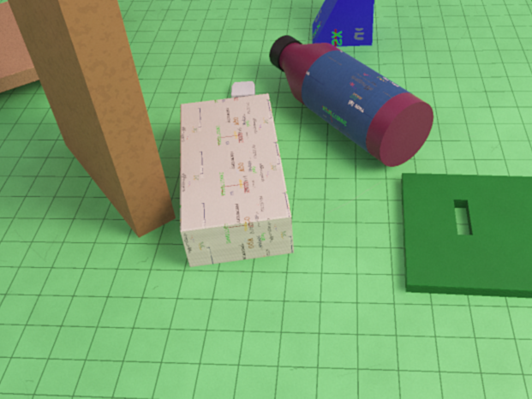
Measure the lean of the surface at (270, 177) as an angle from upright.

about 90°

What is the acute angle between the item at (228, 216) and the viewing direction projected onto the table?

about 1°

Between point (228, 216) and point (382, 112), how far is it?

about 5.3 in

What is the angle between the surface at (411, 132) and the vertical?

about 0°

